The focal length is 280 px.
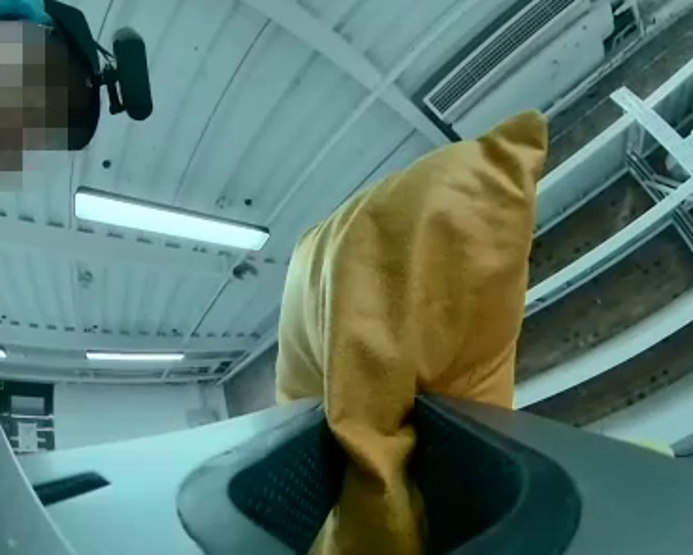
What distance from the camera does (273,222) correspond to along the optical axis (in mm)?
2471

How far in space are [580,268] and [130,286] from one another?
3.71m

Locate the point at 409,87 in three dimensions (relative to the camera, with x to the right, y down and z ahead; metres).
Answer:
(0.393, -1.267, 1.640)

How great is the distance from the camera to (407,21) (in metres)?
1.25

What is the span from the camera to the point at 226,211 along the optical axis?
220.7cm

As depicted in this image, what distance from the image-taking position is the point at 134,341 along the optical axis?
3538 millimetres

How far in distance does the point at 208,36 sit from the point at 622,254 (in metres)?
2.60

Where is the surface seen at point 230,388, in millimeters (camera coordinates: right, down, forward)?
(-2263, 2146, 5286)

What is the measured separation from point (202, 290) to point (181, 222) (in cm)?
171.3

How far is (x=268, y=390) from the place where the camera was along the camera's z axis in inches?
165.16

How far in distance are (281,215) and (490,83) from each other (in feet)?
6.27

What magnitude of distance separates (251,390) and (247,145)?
13.404ft

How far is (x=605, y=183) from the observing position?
4.364ft

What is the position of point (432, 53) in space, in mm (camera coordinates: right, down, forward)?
(505, -1412, 1445)

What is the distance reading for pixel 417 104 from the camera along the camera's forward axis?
1.74 metres

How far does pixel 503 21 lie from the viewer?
48.16 inches

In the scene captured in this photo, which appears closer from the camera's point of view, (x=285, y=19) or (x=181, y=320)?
(x=285, y=19)

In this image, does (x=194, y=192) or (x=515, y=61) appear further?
(x=194, y=192)

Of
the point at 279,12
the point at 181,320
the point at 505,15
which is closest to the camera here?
the point at 279,12

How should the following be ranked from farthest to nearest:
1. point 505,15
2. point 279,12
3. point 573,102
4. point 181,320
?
1. point 181,320
2. point 573,102
3. point 505,15
4. point 279,12

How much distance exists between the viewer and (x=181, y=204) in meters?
2.01

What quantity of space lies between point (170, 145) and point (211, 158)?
0.919ft

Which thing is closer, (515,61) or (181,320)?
(515,61)
